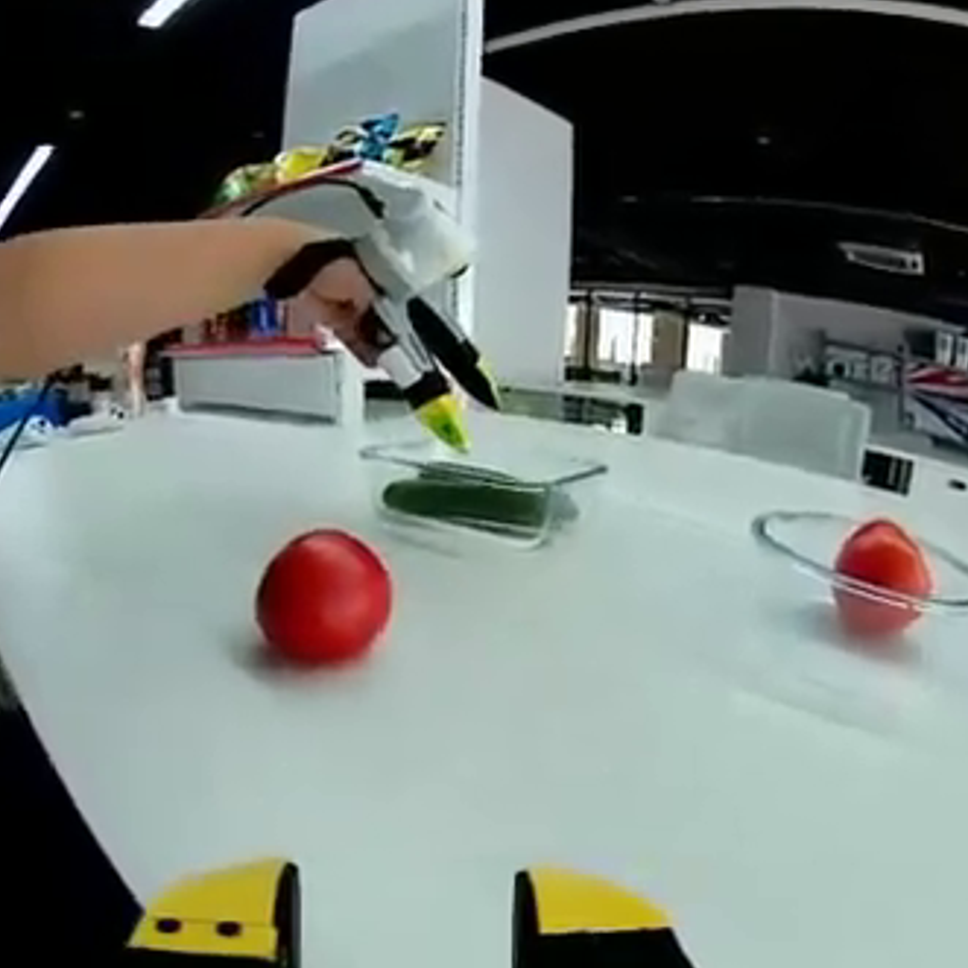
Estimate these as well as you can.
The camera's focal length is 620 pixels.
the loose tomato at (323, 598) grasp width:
0.070 meters
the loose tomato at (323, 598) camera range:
0.297 meters
